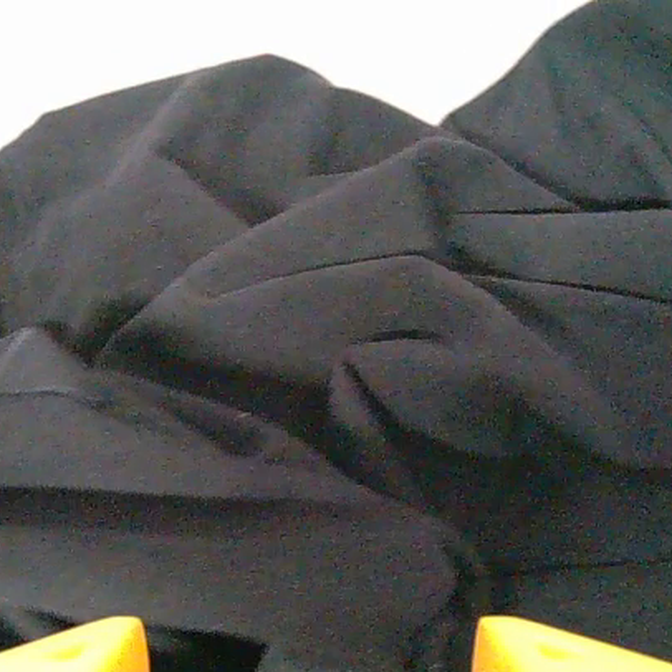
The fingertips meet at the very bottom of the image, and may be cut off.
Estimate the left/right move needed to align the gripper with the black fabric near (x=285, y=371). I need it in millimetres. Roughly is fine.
left: 7 mm
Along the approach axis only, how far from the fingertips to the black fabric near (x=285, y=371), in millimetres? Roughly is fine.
128 mm
